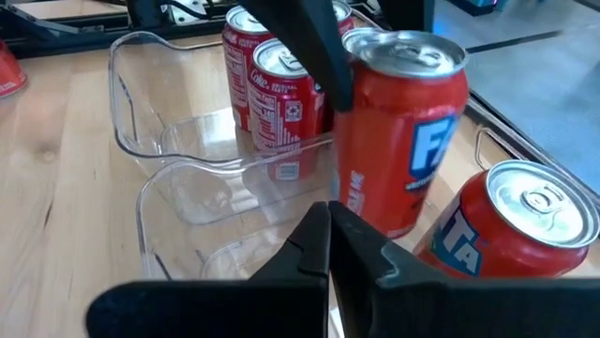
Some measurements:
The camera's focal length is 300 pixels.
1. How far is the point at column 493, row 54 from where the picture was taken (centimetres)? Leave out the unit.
216.0
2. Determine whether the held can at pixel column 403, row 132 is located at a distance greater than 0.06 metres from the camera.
yes
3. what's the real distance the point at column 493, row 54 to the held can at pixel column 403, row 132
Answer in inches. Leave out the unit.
100.2
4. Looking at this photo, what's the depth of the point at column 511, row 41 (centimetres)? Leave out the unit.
230.5
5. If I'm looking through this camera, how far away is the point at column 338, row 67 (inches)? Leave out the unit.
5.4
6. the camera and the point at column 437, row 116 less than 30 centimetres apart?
yes
